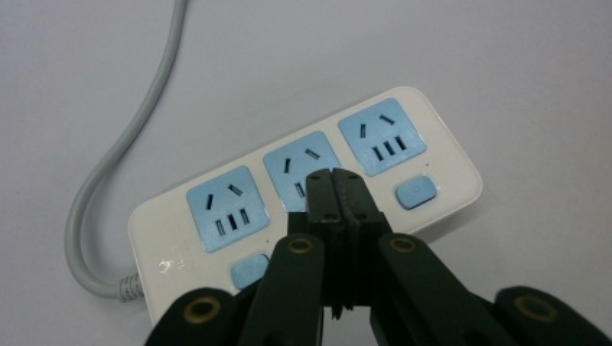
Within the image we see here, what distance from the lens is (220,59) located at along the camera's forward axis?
21.9cm

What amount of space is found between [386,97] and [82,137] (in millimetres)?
196

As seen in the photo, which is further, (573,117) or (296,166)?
(573,117)

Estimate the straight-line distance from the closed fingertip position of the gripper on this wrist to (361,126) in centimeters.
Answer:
6.0

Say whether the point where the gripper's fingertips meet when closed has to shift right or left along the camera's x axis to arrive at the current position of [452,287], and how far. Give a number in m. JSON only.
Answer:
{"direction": "right", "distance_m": 0.018}

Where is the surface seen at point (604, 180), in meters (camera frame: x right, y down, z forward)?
(0.164, 0.004, 0.172)

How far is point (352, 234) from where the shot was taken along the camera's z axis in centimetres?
8.0

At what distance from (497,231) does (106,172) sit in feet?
0.754

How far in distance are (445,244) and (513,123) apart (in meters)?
0.087

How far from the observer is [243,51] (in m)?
0.220

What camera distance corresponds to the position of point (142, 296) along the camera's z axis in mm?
155

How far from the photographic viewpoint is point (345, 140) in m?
0.159

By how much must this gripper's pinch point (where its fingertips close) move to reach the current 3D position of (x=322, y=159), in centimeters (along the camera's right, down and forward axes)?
(-0.1, -1.4, 4.3)

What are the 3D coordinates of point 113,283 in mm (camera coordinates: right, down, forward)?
(-99, 56, 159)

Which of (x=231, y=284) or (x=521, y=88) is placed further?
(x=521, y=88)

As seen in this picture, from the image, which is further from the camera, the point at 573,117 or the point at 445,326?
the point at 573,117

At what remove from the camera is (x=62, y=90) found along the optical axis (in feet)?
0.726

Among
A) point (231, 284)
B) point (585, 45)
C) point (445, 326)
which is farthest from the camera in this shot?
point (585, 45)

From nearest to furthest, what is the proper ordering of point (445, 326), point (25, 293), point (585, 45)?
1. point (445, 326)
2. point (25, 293)
3. point (585, 45)

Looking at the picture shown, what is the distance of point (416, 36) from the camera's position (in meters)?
0.213

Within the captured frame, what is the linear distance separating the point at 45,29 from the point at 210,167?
18.7cm

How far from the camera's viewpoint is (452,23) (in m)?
0.214

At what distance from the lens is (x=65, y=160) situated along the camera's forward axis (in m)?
0.202

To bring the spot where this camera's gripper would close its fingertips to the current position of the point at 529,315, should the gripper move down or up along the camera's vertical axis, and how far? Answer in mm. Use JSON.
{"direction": "down", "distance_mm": 17}

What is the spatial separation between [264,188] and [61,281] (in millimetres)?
133

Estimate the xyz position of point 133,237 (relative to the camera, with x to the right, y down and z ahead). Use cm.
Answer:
(-8.4, 3.1, 15.2)

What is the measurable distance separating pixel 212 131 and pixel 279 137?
43 millimetres
